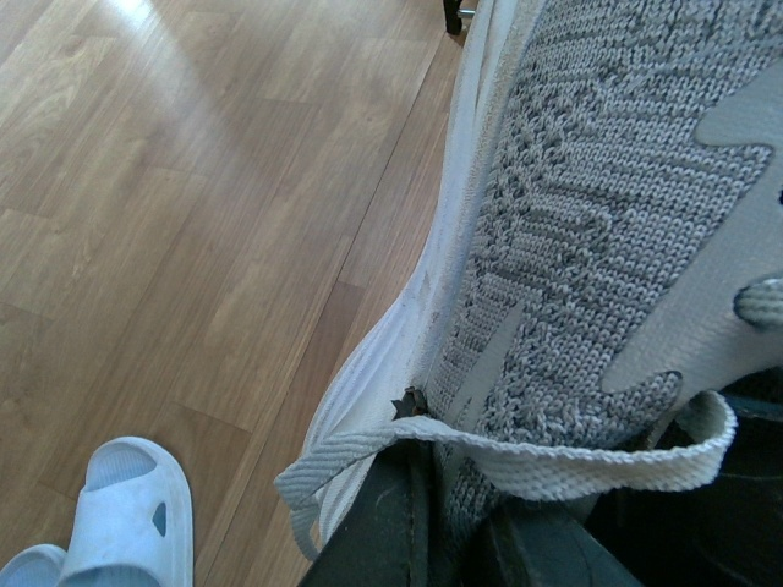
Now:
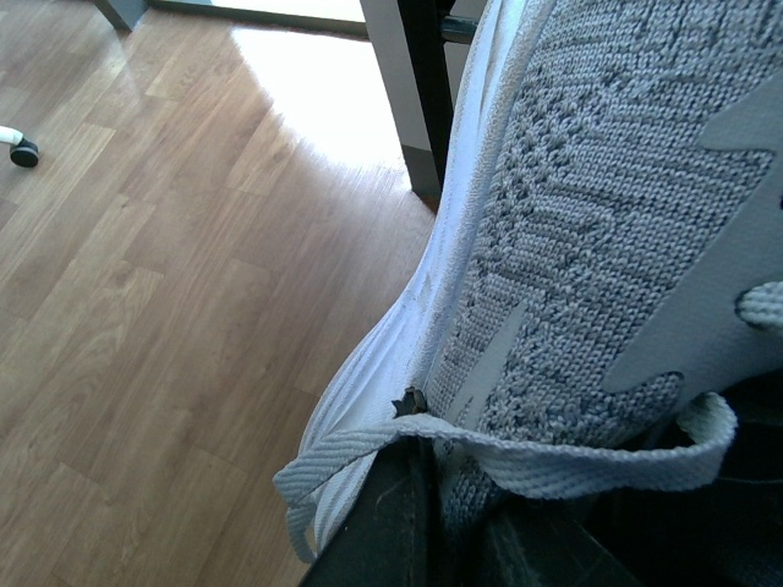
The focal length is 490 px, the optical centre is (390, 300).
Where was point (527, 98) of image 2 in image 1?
moved
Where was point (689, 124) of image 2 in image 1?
moved
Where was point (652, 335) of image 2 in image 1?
moved
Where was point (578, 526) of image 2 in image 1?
on the gripper
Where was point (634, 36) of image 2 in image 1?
moved
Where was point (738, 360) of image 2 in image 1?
on the gripper
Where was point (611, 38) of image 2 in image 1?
moved
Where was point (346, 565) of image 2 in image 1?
on the gripper
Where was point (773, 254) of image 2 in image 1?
moved
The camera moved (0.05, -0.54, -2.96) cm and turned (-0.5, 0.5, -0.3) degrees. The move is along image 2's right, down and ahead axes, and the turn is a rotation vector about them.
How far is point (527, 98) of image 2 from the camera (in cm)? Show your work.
In image 1: it moved, so can't triangulate
Depth: about 8.7 cm
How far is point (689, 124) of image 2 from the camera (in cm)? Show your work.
In image 1: it moved, so can't triangulate
Depth: about 6.7 cm
